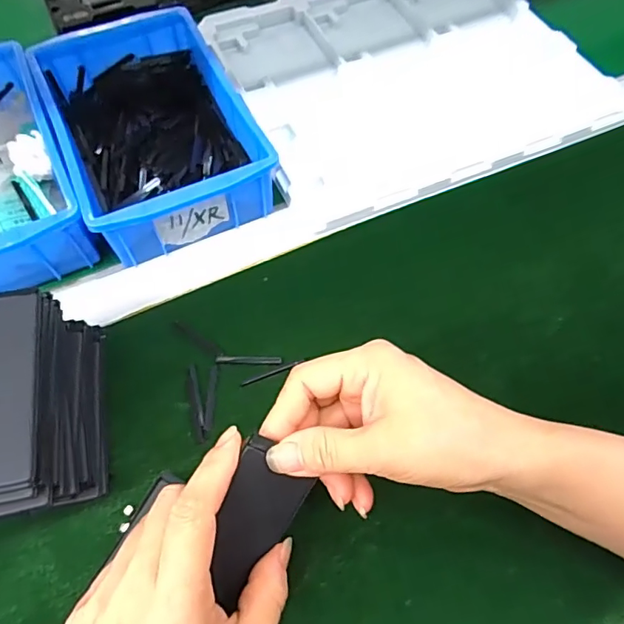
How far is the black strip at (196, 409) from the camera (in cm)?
31.7
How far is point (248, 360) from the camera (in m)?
0.327
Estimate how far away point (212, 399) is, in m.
0.315
